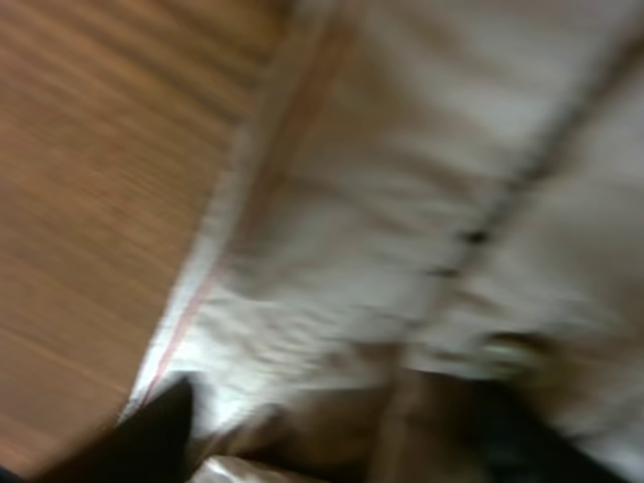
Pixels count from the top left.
Range to the surface at x=361, y=177? I need it in centimeters. Use a full sentence.
Answer:
The surface at x=361, y=177 lies at roughly 8.3 cm from the camera.
The surface at x=10, y=167 and the surface at x=544, y=219: which one is nearer to the camera? Use a full sentence.
Answer:
Depth-wise, of the surface at x=10, y=167 and the surface at x=544, y=219, the nearer is the surface at x=544, y=219.
hey which is further back, the surface at x=106, y=55 or the surface at x=586, y=458
Use a full sentence.
Answer:
Comparing how far the surface at x=106, y=55 and the surface at x=586, y=458 are from the camera, the farther is the surface at x=106, y=55.
The surface at x=361, y=177 from the surface at x=106, y=55, distance? I need it in centimeters. Use a full sentence.
Answer:
The estimated distance from the surface at x=106, y=55 to the surface at x=361, y=177 is 5.6 cm.
How far does the surface at x=548, y=54 lie from the point of view of this shot? I need it in centimeters. Use a full sentence.
Answer:
The surface at x=548, y=54 sits 6.0 cm from the camera.
